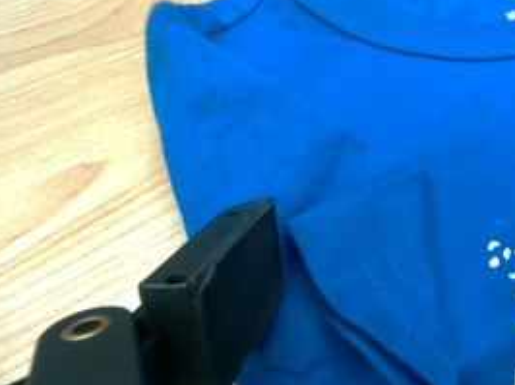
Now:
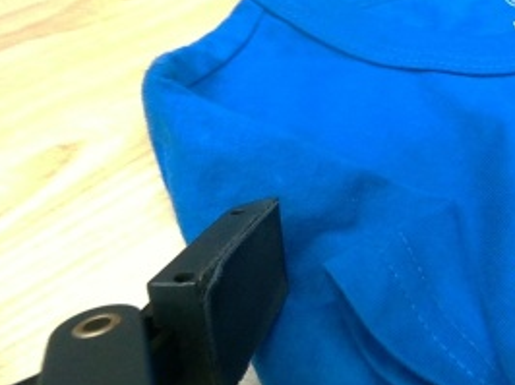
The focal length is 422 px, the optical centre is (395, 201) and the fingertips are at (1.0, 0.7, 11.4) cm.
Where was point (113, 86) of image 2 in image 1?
[139, 104]
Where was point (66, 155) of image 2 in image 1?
[90, 175]
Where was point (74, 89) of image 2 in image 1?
[100, 107]
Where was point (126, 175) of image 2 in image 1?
[149, 200]
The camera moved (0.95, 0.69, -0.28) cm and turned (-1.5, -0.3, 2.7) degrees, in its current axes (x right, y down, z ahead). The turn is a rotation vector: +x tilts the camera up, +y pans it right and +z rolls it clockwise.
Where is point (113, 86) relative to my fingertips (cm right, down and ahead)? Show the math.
In image 1: (139, 104)
Lens distortion: small, but the point shifts too little to triangulate reliably
Depth by eye: about 13.2 cm
Right of the camera = (x - centre x) * depth / focal length = (113 - 395) * 13.2 / 422 = -8.8 cm
Down from the camera = (y - centre y) * depth / focal length = (86 - 201) * 13.2 / 422 = -3.6 cm
Offset = (right, down, depth) - fingertips = (-8.8, -3.6, 13.2) - (1.0, 0.7, 11.4) = (-9.8, -4.3, 1.8) cm
If I closed now, would that point be between the fingertips? no
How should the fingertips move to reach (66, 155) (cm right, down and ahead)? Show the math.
In image 1: (90, 175)
Lens distortion: small
With the camera's turn undone = (90, 175) rotated by (1.5, 0.3, -2.7) degrees = (92, 178)
Parallax in x = 92 - 66 = 26 px
Pixels from centre = 92 - 395 = -303 px
Depth = (focal length * move right - pixels from centre * move ahead) / parallax = (422 * 0.95 - (-303) * (-0.28)) / 26 = (400.9 - 84.84) / 26 = 316.06 / 26 = 12.2 cm
Right of the camera = (x - centre x) * depth / focal length = (66 - 395) * 12.2 / 422 = -9.5 cm
Down from the camera = (y - centre y) * depth / focal length = (155 - 201) * 12.2 / 422 = -1.3 cm
Offset = (right, down, depth) - fingertips = (-9.5, -1.3, 12.2) - (1.0, 0.7, 11.4) = (-10.5, -2.0, 0.8) cm
If I closed now, would that point be between the fingertips? no
